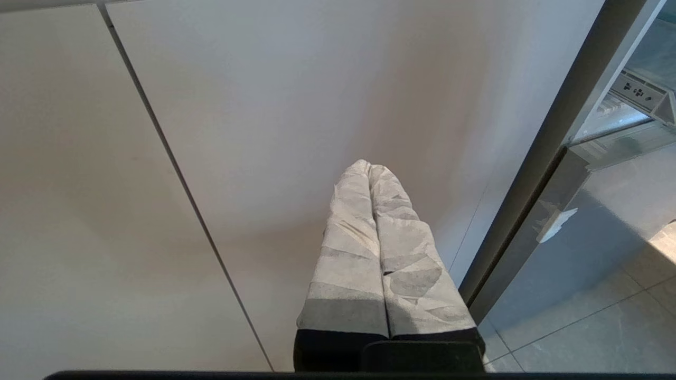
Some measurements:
Can you tell me whether the spot at pixel <189, 248> or the spot at pixel <38, 237> is closer to the camera?
The spot at pixel <38, 237> sits closer.
What is the distance between the camera and the spot at pixel <124, 272>?
43.4 centimetres or so.
Need the closer of the spot at pixel <224, 133> and the spot at pixel <331, 135> to the camera.
The spot at pixel <224, 133> is closer.
Checking: how far is the spot at pixel <323, 210> from the spot at pixel <34, 140>?
My estimate is 31.8 centimetres.
How far into the scene is the spot at pixel <323, 210>, counting from the camera?
Maybe 49.0 centimetres.
Give the depth of the spot at pixel <34, 140> relative to the camera.
The depth is 28.5 centimetres.
I want to know how far the spot at pixel <189, 248> is from the spot at pixel <331, 135>.
roughly 23.9 centimetres
